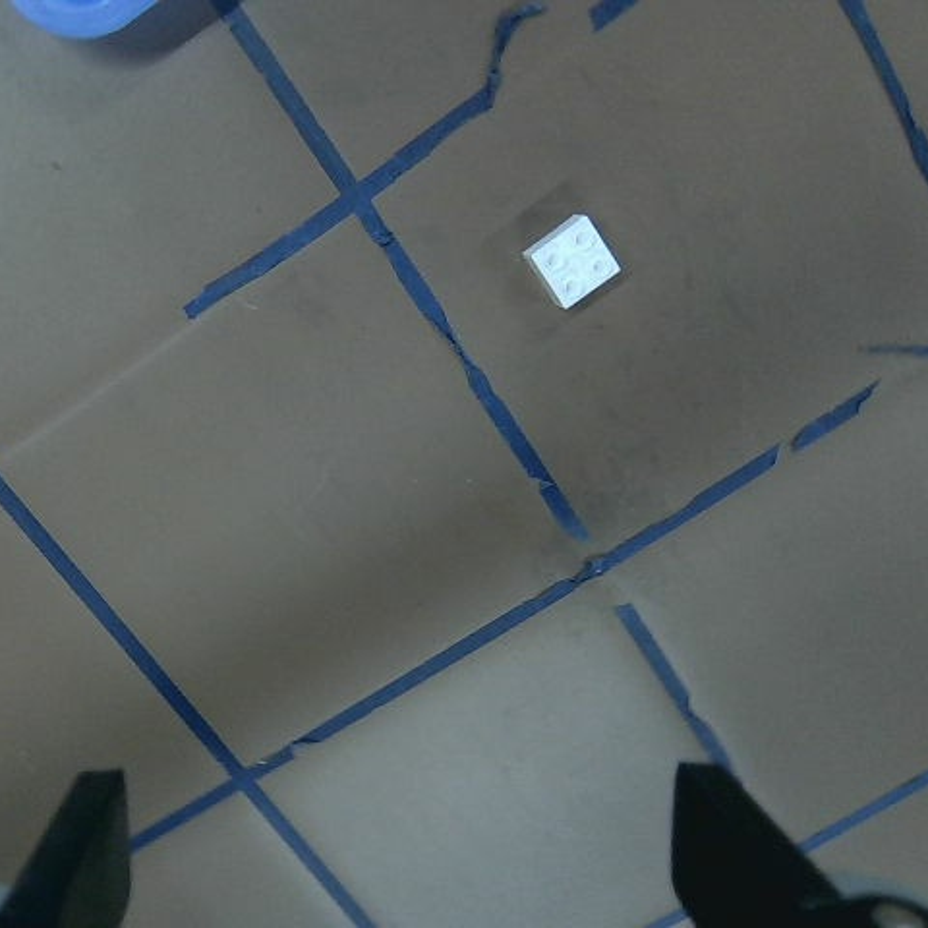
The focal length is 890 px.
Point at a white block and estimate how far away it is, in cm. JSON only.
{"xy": [571, 260], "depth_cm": 43.1}
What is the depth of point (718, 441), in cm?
47.7
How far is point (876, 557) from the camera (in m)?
0.498
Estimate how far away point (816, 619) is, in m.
0.508
